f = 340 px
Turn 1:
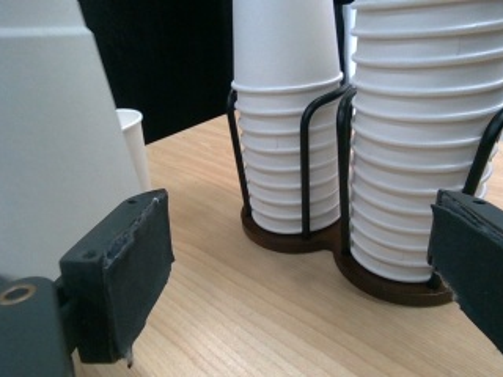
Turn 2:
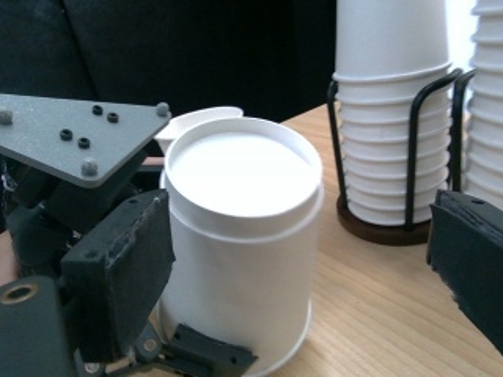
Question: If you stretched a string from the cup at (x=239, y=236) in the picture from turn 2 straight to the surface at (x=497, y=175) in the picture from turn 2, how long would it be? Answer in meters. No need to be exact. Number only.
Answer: 0.17

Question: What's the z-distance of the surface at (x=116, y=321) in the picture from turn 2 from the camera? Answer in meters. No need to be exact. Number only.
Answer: 0.07

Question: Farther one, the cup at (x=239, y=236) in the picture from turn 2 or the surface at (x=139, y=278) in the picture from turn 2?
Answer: cup at (x=239, y=236) in the picture from turn 2

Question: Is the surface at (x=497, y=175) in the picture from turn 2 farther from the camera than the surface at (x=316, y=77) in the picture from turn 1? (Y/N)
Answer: N

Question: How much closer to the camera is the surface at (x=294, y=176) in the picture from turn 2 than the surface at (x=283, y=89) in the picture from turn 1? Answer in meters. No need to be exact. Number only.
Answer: 0.10

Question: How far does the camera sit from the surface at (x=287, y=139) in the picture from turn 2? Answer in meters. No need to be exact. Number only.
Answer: 0.15

